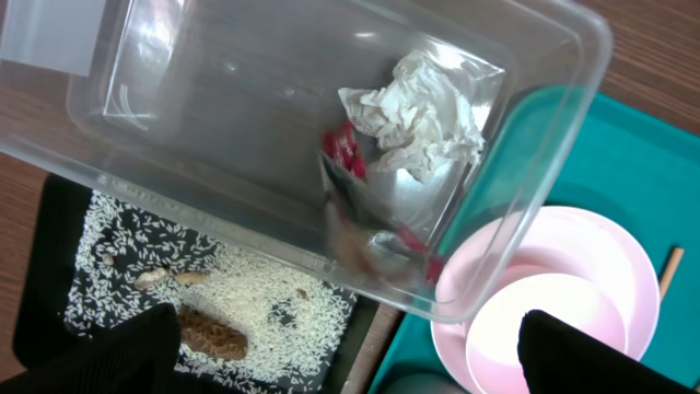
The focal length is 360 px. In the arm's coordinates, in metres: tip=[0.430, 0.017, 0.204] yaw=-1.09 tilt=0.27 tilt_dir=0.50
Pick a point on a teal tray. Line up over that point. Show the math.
Teal tray: pixel (630, 173)
Going straight down, the gripper lands at: (351, 196)
Gap right in the image: about 0.230 m
Gap up in the image: about 0.020 m
Image right, in the arm's axes = (cos(yaw), sin(yaw)) = (cos(-1.09), sin(-1.09)) = (0.462, -0.887)
Image up, in the arm's axes = (-sin(yaw), cos(yaw)) = (0.887, 0.462)
Move = gap right * image right + gap up * image up = 0.230 * (0.462, -0.887) + 0.020 * (0.887, 0.462) = (0.124, -0.195) m
Goal = tip + move = (0.430, 0.017) + (0.124, -0.195) = (0.554, -0.178) m
Distance to move = sqrt(0.124^2 + (-0.195)^2) = 0.231 m
Already lined up (within 0.02 m)? 0.231 >= 0.02, so no
